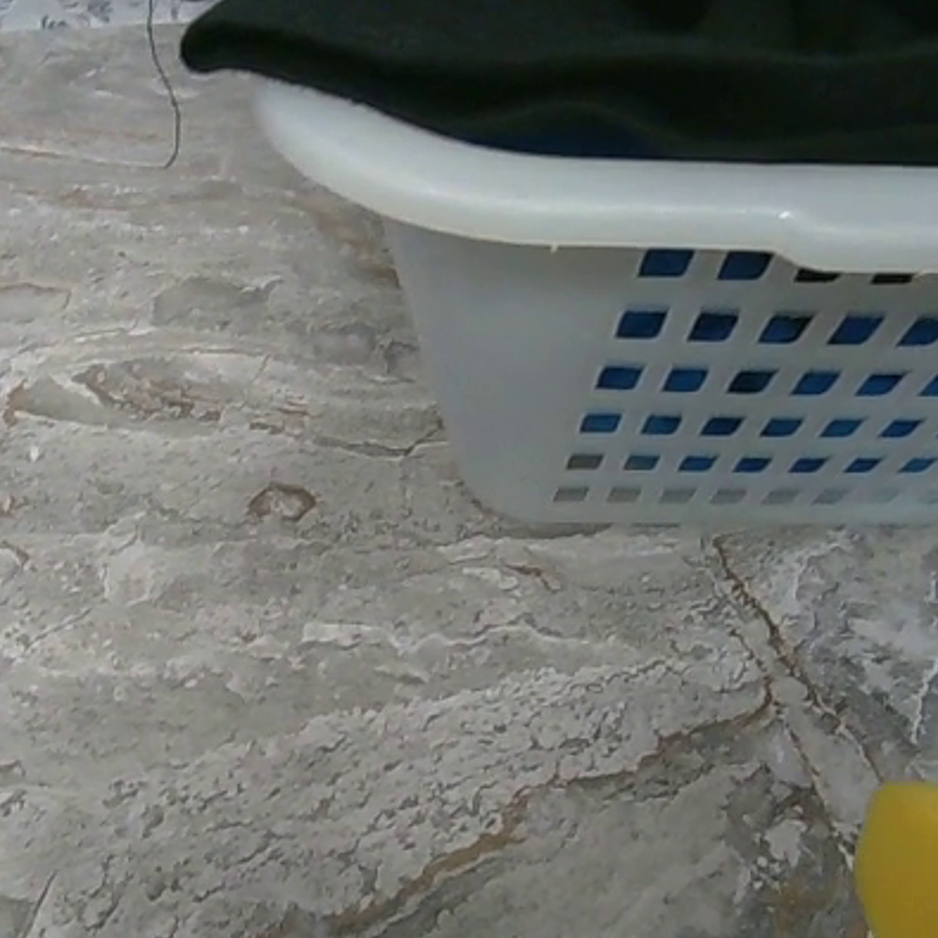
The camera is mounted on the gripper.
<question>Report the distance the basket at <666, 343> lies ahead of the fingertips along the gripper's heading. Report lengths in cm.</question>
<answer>6.4 centimetres</answer>
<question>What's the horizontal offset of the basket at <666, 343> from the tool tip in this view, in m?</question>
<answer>Right by 0.040 metres</answer>
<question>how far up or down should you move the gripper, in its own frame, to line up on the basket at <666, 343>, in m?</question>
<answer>Up by 0.033 metres</answer>
